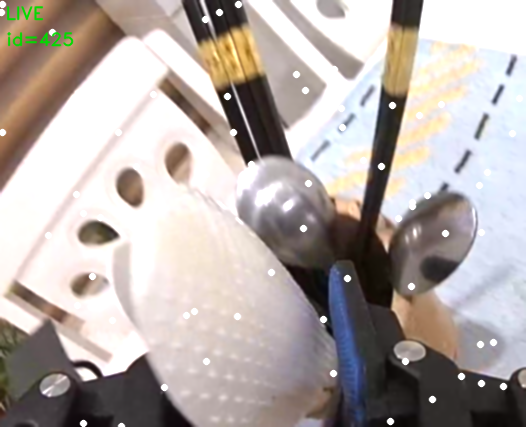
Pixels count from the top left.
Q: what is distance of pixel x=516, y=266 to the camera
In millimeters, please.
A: It's roughly 229 mm from the lens.
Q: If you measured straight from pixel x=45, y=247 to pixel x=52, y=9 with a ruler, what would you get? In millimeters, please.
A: The distance is about 1206 mm.
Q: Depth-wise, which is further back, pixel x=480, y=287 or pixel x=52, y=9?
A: Pixel x=52, y=9 is the more distant one.
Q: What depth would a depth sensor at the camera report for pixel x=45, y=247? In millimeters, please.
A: Somewhere near 403 mm.
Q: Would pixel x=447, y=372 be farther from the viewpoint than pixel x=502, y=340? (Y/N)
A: N.
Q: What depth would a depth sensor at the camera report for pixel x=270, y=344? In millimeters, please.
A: Depth: 84 mm.
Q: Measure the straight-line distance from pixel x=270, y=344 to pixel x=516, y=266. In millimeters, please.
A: My estimate is 219 mm.
